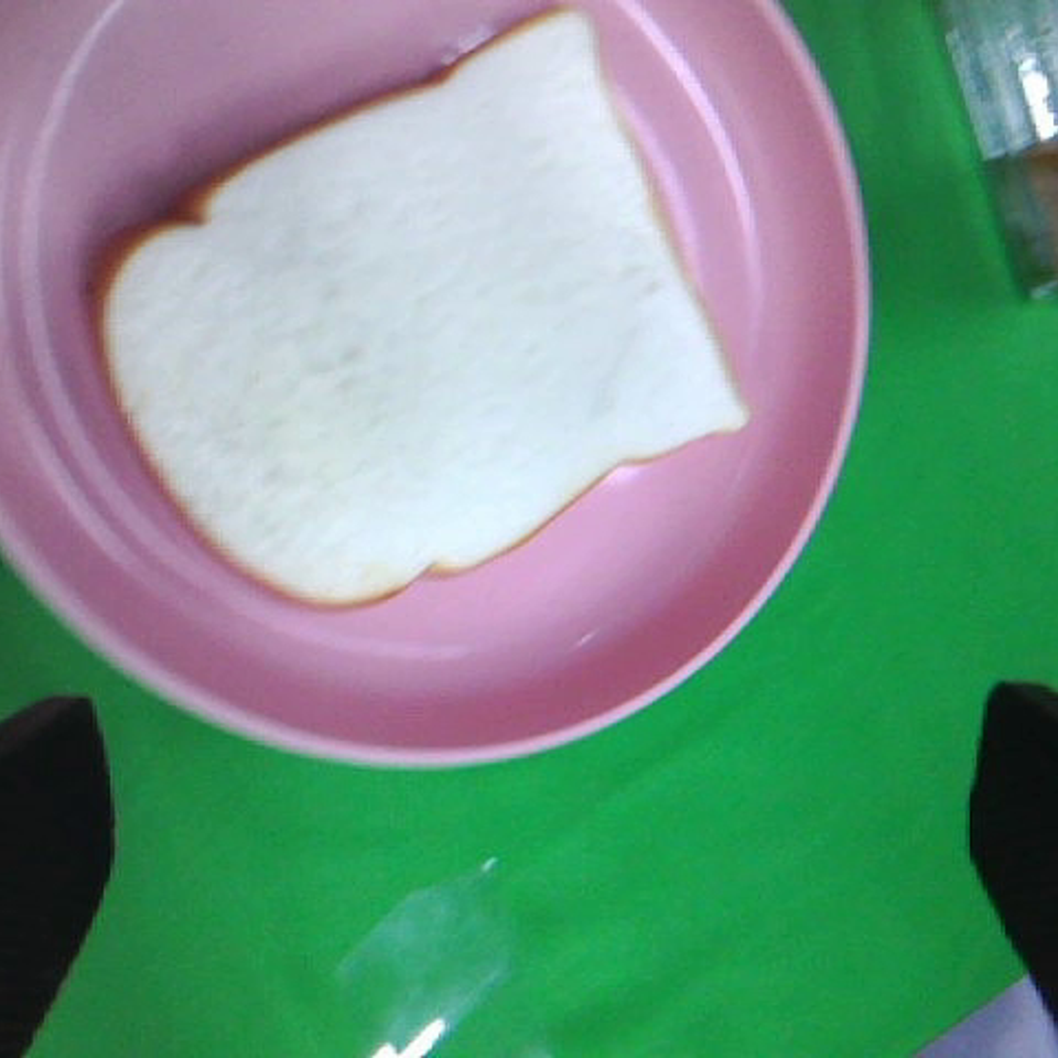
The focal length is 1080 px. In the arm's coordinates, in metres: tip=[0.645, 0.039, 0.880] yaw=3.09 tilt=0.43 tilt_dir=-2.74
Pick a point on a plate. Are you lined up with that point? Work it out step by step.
Plate: at (65, 120)
Spot straight below the gripper: (314, 531)
Offset right in the image: about -0.043 m
Offset up in the image: about 0.081 m
Image right, in the arm's axes = (cos(yaw), sin(yaw)) = (cos(3.09), sin(3.09)) = (-0.999, 0.052)
Image up, in the arm's axes = (-sin(yaw), cos(yaw)) = (-0.052, -0.999)
Move = offset right * image right + offset up * image up = -0.043 * (-0.999, 0.052) + 0.081 * (-0.052, -0.999) = (0.039, -0.083) m
Target = tip + move = (0.645, 0.039) + (0.039, -0.083) = (0.684, -0.044) m
Length of the move = sqrt(0.039^2 + (-0.083)^2) = 0.092 m
Lined up (within 0.02 m)? 0.092 >= 0.02, so no
